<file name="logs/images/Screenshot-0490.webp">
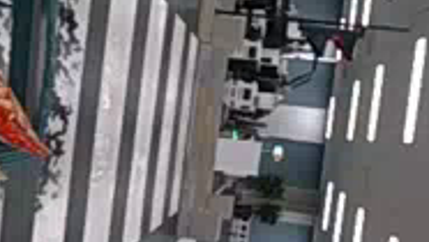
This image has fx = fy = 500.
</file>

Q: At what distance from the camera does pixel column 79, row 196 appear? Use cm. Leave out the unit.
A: 301
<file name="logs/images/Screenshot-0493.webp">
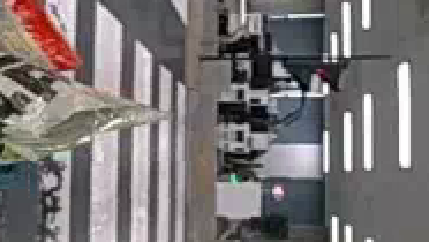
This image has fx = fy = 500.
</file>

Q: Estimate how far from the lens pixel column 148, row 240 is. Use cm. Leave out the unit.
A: 461
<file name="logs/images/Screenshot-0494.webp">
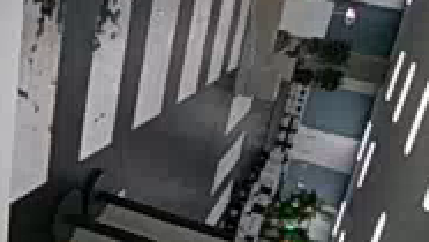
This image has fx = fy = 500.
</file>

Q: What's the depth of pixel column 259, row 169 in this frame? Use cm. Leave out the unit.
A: 1212
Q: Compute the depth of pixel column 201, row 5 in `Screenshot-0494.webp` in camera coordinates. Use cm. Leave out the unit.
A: 422
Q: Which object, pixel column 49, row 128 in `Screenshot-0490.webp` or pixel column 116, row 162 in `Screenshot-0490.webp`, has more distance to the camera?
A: pixel column 116, row 162 in `Screenshot-0490.webp`
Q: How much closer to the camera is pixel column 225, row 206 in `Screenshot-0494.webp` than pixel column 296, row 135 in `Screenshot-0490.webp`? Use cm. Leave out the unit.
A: 524
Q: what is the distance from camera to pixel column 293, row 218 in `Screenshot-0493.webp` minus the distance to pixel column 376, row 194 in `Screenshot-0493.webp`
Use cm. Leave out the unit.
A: 706
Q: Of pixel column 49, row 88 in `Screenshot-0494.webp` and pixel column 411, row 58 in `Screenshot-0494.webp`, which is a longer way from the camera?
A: pixel column 411, row 58 in `Screenshot-0494.webp`
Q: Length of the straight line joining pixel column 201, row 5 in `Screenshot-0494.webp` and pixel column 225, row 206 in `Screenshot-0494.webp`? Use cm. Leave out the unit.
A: 563
